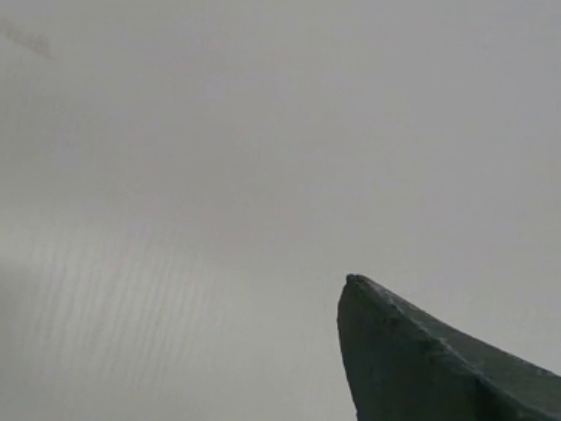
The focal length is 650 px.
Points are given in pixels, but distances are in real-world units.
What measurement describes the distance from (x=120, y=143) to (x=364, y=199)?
0.145m

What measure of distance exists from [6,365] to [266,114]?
17.6cm

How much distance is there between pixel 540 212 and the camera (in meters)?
0.460

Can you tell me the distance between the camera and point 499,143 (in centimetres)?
44.2

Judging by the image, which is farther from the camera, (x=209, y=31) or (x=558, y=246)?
(x=558, y=246)

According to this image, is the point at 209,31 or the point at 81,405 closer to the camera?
the point at 81,405

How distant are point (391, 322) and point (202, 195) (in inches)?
8.14

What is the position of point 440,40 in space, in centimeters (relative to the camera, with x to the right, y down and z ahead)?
(9.6, -10.6, 41.9)

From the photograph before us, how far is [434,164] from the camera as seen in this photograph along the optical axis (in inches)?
16.02

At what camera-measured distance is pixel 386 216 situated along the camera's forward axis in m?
0.382

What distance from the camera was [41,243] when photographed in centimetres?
27.0

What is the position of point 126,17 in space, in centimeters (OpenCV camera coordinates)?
(-7.3, -9.2, 30.0)

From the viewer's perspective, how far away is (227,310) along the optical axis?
320 millimetres

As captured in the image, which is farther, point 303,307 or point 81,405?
point 303,307

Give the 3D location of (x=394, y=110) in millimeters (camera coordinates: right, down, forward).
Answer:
(64, -59, 393)

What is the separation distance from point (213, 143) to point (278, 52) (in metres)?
0.066

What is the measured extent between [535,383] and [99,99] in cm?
24.0

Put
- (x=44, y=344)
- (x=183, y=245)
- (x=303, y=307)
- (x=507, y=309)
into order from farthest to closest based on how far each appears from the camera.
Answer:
(x=507, y=309)
(x=303, y=307)
(x=183, y=245)
(x=44, y=344)

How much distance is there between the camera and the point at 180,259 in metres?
0.308

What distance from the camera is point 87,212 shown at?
0.283m

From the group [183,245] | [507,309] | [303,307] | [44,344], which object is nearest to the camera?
[44,344]

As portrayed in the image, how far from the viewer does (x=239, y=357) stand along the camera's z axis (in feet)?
1.056

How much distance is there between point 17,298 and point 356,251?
184 millimetres
